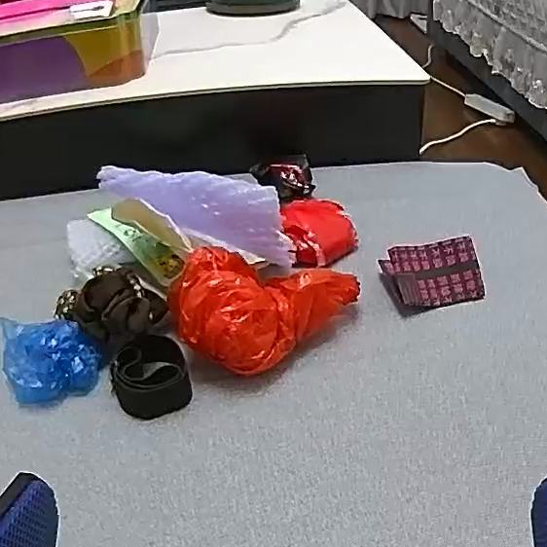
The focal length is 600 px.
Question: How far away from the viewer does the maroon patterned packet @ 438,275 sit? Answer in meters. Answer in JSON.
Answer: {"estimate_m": 0.460}

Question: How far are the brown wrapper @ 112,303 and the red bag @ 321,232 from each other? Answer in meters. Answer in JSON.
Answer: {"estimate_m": 0.188}

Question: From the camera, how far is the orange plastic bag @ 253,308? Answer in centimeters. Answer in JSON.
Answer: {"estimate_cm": 37.8}

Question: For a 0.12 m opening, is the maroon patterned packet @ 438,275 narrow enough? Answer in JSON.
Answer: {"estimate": true}

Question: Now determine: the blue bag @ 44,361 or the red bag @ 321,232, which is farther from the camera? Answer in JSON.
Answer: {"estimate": "red bag"}

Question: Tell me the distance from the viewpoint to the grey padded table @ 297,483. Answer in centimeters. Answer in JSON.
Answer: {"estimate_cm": 34.2}

